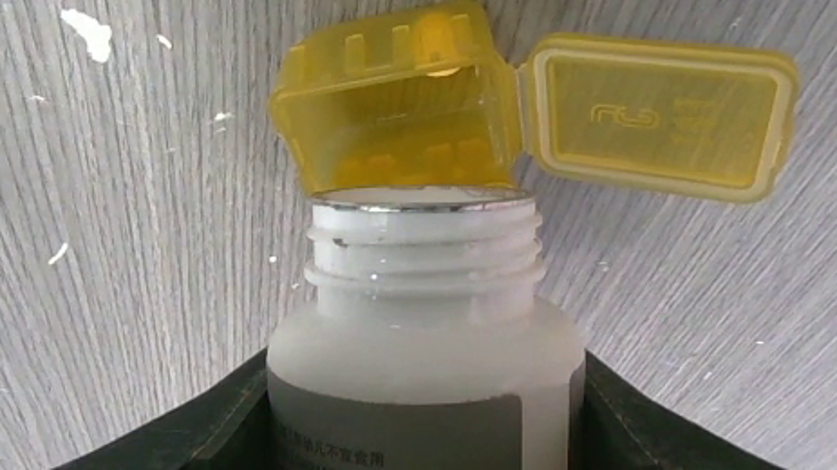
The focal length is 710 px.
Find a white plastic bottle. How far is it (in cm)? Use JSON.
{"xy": [425, 391], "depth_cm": 9.1}
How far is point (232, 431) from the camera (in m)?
0.095
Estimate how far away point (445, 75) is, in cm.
12.2
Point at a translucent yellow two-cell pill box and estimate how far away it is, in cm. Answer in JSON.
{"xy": [398, 98], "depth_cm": 12.5}
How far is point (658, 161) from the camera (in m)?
0.121
